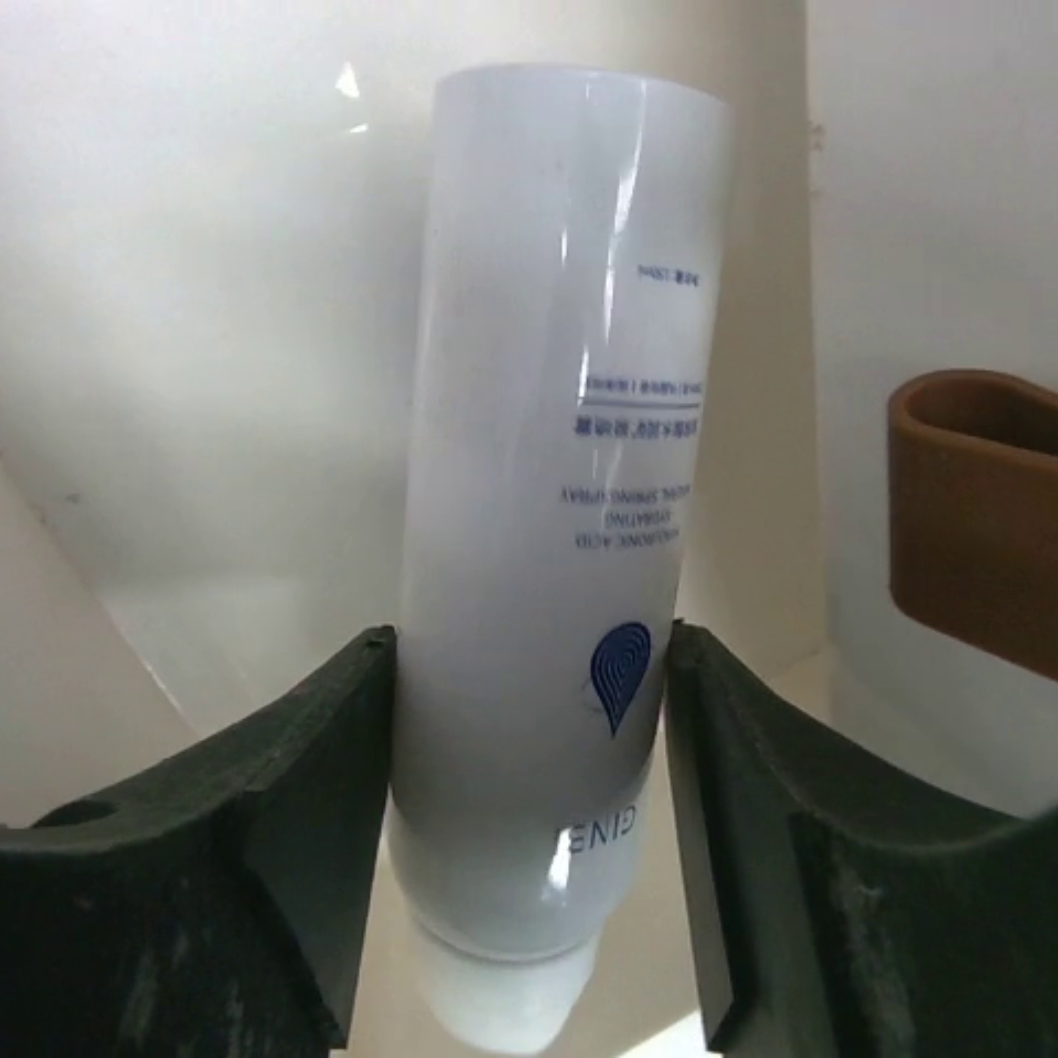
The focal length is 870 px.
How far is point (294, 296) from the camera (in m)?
0.151
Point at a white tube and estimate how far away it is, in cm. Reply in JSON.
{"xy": [578, 197], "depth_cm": 9.9}
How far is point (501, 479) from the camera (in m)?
0.110
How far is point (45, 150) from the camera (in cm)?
12.8
